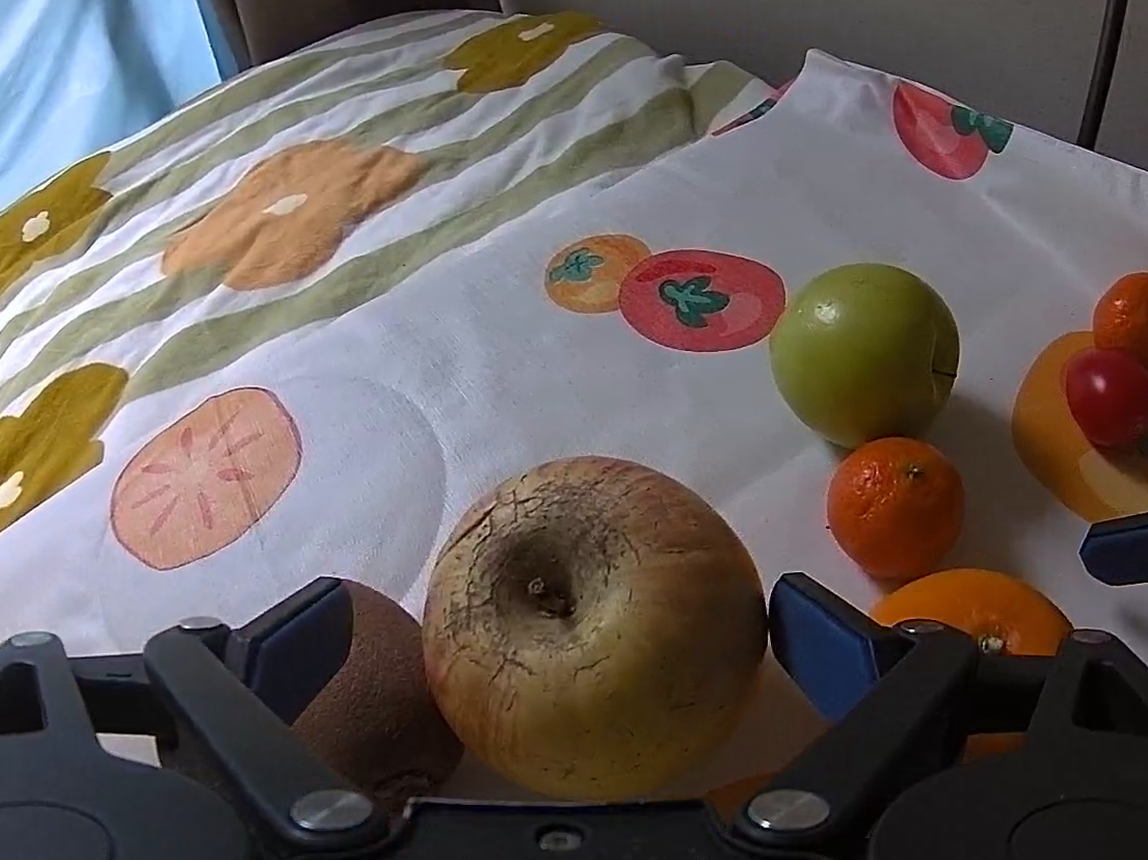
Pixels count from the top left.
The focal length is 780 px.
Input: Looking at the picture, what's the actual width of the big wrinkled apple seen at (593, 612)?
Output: roughly 2.5 in
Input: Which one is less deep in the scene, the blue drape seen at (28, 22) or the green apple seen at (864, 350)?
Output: the green apple
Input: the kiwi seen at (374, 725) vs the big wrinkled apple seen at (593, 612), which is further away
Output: the kiwi
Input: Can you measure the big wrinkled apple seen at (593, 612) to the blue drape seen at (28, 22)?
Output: roughly 59.8 in
